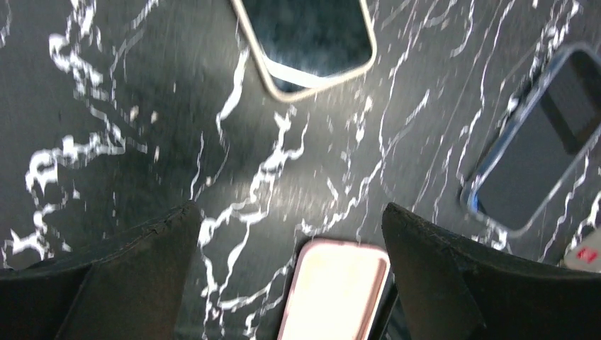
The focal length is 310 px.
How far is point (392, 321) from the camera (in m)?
0.271
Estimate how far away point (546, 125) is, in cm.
24.2
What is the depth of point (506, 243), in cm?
28.1
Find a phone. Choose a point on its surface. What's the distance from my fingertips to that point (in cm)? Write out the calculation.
Where the fingertips would meet: pixel (290, 209), depth ≈ 14.9 cm
Phone: pixel (310, 35), depth ≈ 18.9 cm
Forward = object depth − fingertip depth = 18.9 − 14.9 = 4.0 cm
Right of the fingertips ≈ 1.2 cm
Down from the fingertips ≈ -10.2 cm
Distance = √(forward² + right² + down²) = √(4.0² + 1.2² + (-10.2)²) = 11.0 cm
